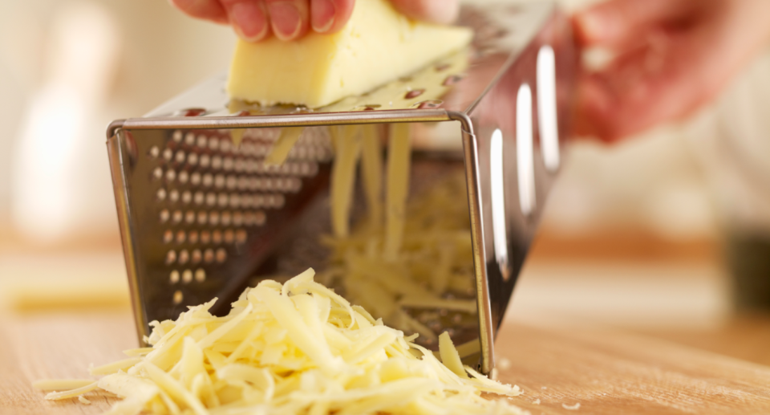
Q: Actual length of the grated cheese pile near (291, 361), please.
A: It's about 13.0 cm long.
Q: How far is the grated cheese pile near (291, 361) from me, looking through this camera?
A: That's 28.3 cm.
